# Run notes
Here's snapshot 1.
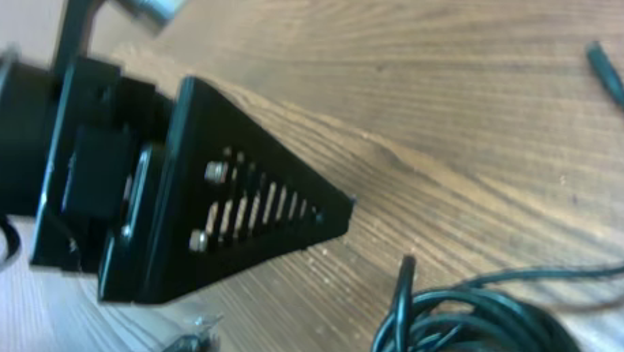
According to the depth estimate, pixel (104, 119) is 0.133 metres from the camera.
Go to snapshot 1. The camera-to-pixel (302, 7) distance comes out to 0.481 metres.
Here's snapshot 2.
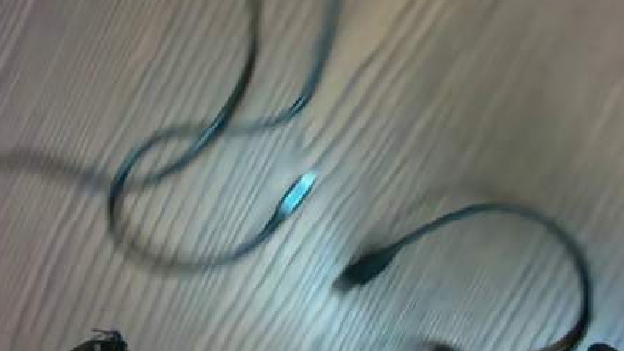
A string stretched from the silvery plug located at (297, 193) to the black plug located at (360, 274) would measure 0.066 metres.
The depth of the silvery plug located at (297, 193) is 0.300 metres.
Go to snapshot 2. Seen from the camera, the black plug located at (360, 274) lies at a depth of 0.292 metres.
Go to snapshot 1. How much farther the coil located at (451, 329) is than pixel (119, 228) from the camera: 0.046 metres.
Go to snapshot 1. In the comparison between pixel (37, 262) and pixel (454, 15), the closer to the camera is pixel (37, 262).
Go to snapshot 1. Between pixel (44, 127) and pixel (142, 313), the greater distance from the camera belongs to pixel (142, 313).
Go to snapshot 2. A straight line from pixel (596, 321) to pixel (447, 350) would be 0.095 metres long.
